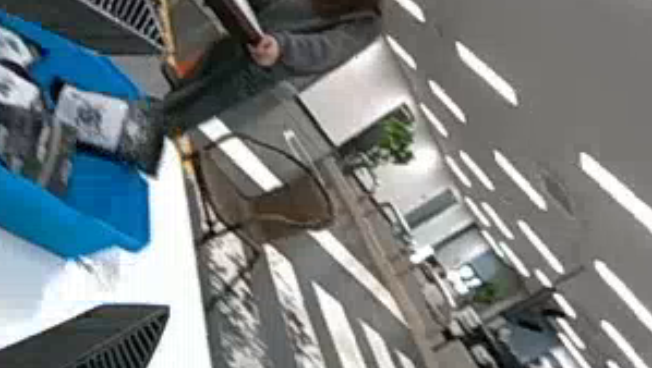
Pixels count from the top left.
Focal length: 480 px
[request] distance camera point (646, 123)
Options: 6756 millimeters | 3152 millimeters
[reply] 3152 millimeters
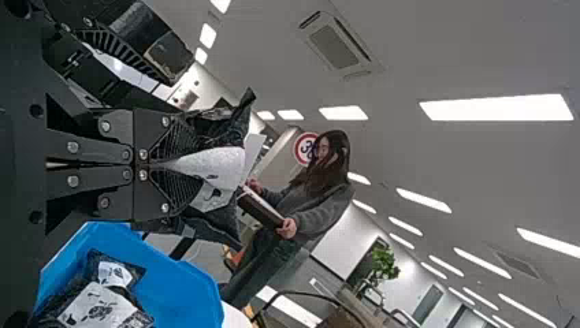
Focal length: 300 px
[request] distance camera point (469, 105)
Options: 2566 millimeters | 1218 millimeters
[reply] 2566 millimeters
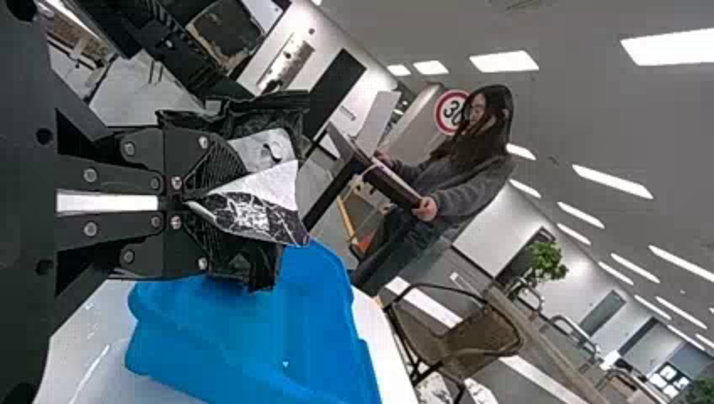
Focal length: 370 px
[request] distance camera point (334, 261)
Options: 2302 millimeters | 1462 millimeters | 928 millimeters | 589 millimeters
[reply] 589 millimeters
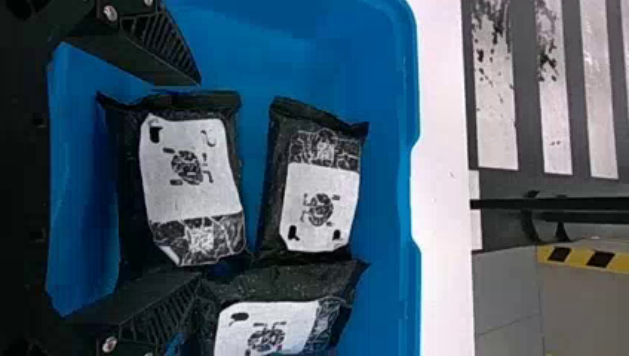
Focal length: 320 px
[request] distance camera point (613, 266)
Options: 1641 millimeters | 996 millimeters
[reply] 1641 millimeters
